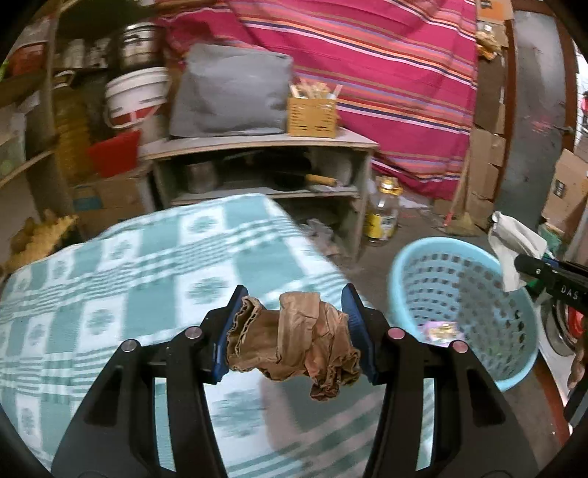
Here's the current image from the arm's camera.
<question>Identify the one closer to the camera: point column 318, row 339 or point column 409, row 217.</question>
<answer>point column 318, row 339</answer>
<question>Please report the distance between the lens and point column 407, row 170. I need it in mm. A rough figure will do.</question>
<answer>1159</answer>
<question>how far away is point column 407, row 170 from point column 409, row 217
I need it in mm. A rough figure will do.</question>
<answer>361</answer>
<question>If you stretched a string from point column 311, row 151 straight to point column 406, row 275, how long would it be? I need it in mm. A rough figure will do.</question>
<answer>708</answer>
<question>Range to point column 365, row 183? I need it in mm. A rough figure will do.</question>
<answer>775</answer>
<question>Point column 406, row 275: more than 600mm from the lens or not? (Y/N)</question>
<answer>N.</answer>
